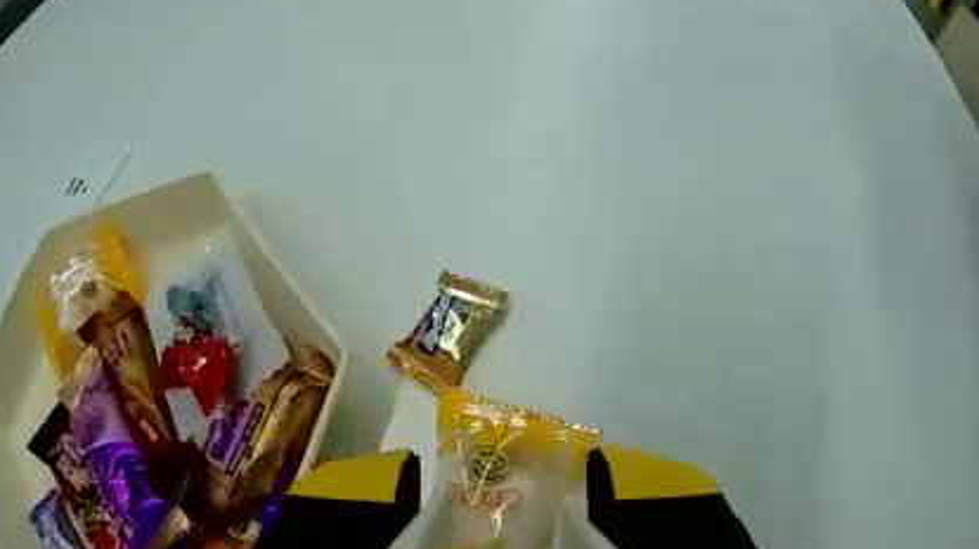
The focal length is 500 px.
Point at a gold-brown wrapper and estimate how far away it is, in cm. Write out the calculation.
Position in the image: (467, 311)
Edges: (416, 379), (478, 282)
Span in the image = √((478 - 416)² + (379 - 282)²) = 115 px
Physical span ≈ 4.3 cm
Distance = focal length · physical span / span in the image = 500 · 4.3 / 115 = 18.7 cm
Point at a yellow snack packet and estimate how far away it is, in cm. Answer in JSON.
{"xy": [514, 460], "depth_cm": 14.2}
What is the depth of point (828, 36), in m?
0.287
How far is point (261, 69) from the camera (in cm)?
28.2
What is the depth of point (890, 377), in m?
0.157
